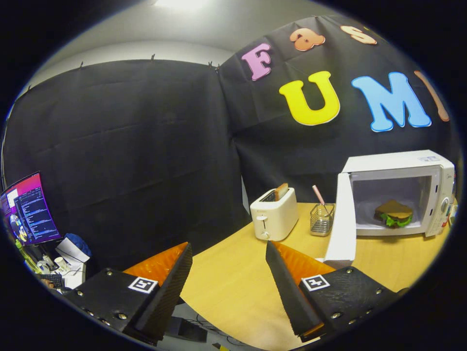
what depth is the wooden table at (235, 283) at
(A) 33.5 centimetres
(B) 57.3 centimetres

A

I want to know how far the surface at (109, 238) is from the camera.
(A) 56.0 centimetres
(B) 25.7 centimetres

A

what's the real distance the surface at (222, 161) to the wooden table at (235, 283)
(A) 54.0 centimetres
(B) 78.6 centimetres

B

